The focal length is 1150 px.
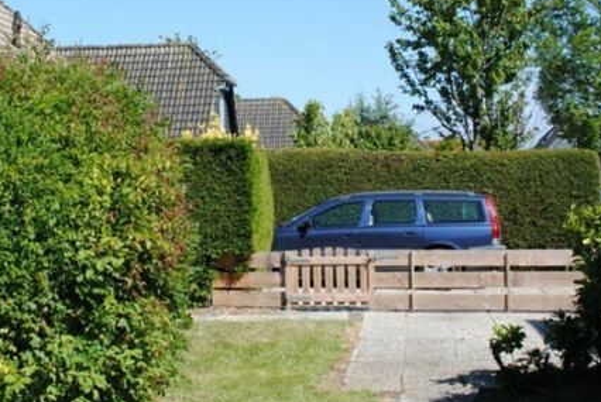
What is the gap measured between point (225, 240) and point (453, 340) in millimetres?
4928

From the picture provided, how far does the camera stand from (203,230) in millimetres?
18449

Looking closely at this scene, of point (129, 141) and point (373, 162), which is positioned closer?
point (129, 141)

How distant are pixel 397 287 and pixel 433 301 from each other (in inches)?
27.8

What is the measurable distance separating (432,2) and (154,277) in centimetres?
2387

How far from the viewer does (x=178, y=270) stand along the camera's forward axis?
359 inches

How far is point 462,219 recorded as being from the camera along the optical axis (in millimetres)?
21536

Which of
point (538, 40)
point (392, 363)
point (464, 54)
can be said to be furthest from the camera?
point (538, 40)

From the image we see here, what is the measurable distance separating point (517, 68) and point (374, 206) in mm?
11521

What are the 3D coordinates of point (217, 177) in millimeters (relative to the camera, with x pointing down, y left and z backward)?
(-386, 1335, -18584)

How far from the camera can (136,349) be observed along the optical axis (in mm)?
8449

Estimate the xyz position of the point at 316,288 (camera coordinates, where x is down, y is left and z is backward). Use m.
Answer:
(1.38, -0.24, -18.48)

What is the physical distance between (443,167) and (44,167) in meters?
18.8

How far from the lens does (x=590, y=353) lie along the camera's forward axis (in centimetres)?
1066

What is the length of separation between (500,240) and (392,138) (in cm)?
2396

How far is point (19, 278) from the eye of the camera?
25.6 feet

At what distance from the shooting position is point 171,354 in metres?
9.20

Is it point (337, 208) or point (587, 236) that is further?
point (337, 208)

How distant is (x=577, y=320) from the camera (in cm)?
1046

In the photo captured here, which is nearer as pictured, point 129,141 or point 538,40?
point 129,141

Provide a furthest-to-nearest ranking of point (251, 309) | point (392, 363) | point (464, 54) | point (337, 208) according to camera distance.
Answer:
point (464, 54) > point (337, 208) > point (251, 309) > point (392, 363)

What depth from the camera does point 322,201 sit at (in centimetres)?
2615

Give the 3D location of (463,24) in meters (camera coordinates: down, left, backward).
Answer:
(-4.74, -4.35, -31.35)
